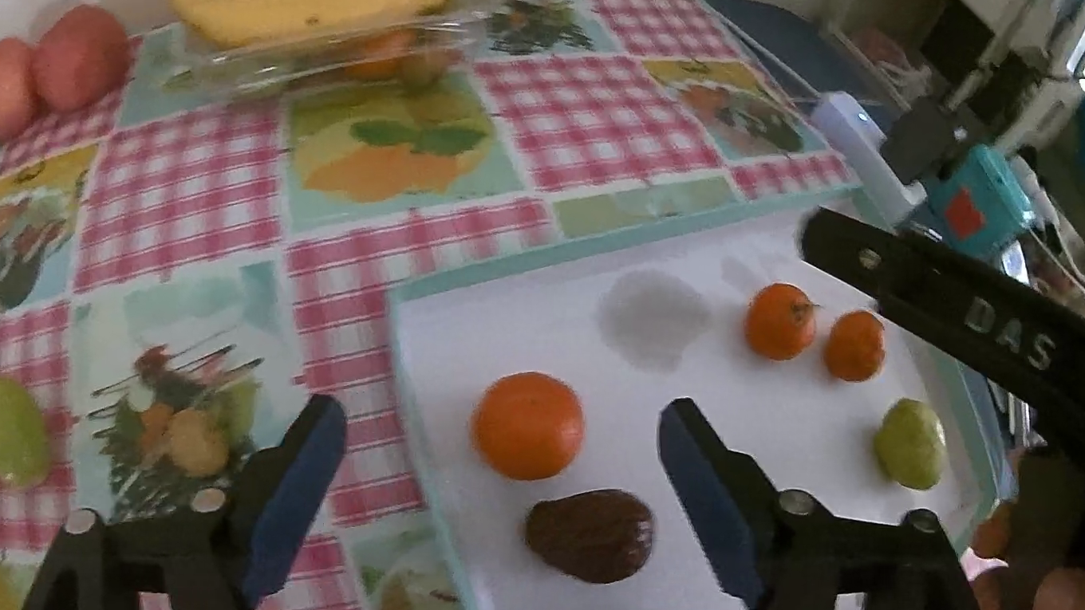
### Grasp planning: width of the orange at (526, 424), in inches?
1.5

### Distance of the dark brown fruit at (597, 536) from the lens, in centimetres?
14.0

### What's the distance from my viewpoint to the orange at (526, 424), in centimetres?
15.4

